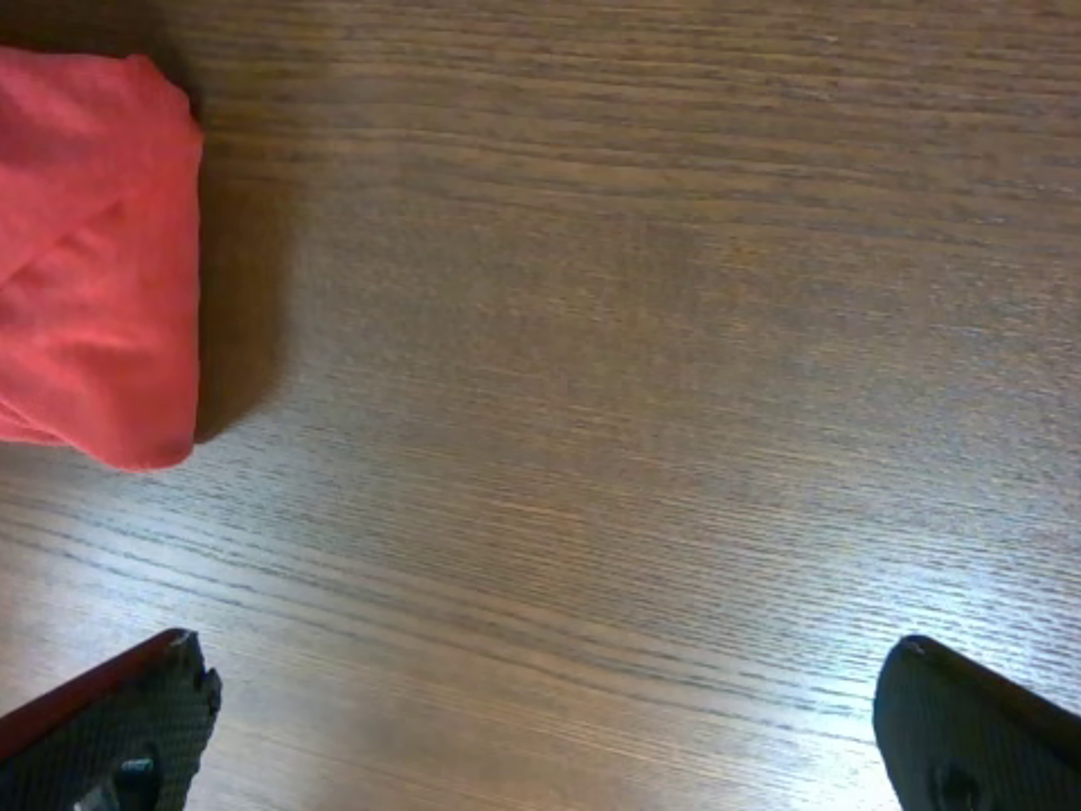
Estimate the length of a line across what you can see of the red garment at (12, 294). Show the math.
Physical span ≈ 12.4 cm
Edge pixels: (11, 439), (14, 49)
Apparent span = sqrt((14 - 11)^2 + (439 - 49)^2) = 390 px
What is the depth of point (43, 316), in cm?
21.4
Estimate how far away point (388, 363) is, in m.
0.245
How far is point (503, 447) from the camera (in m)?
0.245
